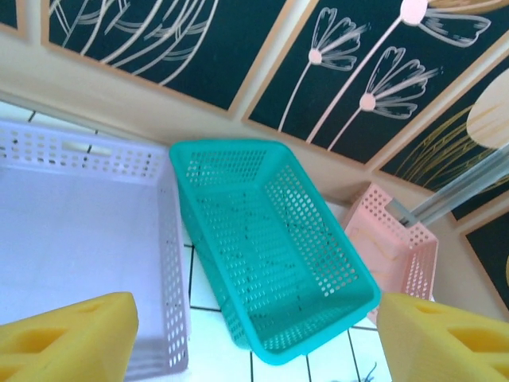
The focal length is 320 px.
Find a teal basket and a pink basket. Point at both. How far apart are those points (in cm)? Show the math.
Teal basket: at (292, 284), depth ≈ 56.7 cm
Pink basket: at (398, 254), depth ≈ 77.1 cm
Gap in the image plane ≈ 28.9 cm
Depth gap = 77.1 - 56.7 = 20.4 cm
Straight-line distance = √(gap in the image plane² + depth gap²) = √(28.9² + 20.4²) = 35.4 cm
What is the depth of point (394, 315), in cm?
8.4
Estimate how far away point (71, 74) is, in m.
0.533
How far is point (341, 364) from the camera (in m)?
0.518
